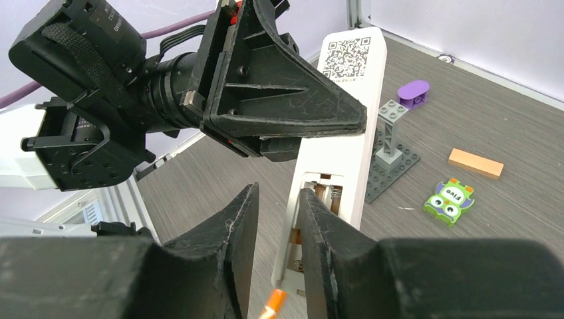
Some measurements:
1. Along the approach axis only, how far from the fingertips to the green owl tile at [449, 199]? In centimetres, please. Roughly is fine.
15 centimetres
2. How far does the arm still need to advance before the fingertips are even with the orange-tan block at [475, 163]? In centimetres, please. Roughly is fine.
21 centimetres
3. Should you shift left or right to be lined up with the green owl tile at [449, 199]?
right
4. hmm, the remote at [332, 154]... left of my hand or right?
right
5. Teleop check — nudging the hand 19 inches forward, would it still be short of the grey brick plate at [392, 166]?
no
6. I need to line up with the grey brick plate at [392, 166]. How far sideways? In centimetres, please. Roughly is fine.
right by 19 centimetres
